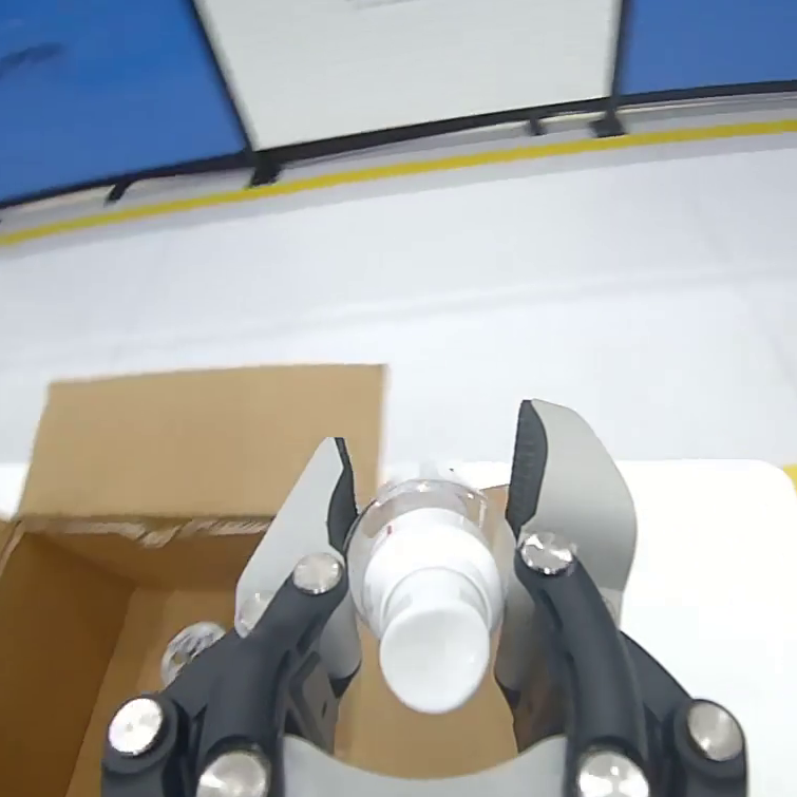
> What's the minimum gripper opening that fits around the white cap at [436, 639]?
It measures about 17 millimeters.
